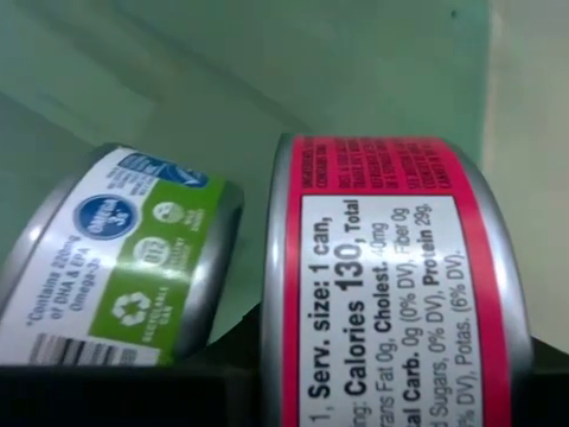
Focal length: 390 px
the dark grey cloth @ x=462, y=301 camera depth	not visible
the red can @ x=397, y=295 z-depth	57 millimeters
